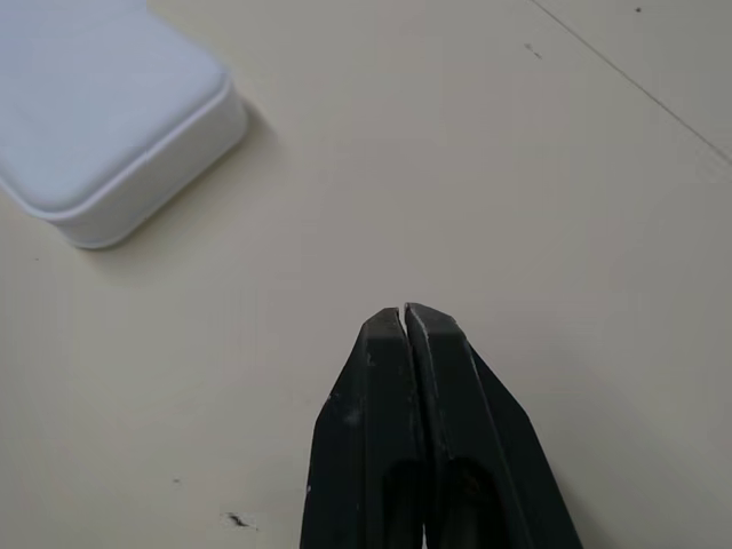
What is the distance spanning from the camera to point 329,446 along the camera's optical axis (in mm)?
61

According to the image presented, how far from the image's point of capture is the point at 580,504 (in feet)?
0.385

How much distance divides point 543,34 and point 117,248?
20.2 cm

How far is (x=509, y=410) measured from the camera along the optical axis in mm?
66

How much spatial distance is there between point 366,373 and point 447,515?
0.073ft

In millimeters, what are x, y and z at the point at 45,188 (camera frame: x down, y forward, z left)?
(-27, 139, 98)

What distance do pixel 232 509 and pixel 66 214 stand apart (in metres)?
0.103

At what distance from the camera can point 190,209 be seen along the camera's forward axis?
0.165 meters

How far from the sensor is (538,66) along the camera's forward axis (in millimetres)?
195

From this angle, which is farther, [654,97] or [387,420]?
[654,97]

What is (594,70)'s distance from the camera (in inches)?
7.62

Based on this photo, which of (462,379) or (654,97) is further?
(654,97)

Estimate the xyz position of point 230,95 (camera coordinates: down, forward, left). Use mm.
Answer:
(-65, 160, 47)

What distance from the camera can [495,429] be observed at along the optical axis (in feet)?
0.202

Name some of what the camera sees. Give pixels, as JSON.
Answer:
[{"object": "case", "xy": [103, 126]}]

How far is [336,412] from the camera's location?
2.57 inches

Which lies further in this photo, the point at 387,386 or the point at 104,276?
the point at 104,276

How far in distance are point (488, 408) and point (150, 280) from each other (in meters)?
0.130
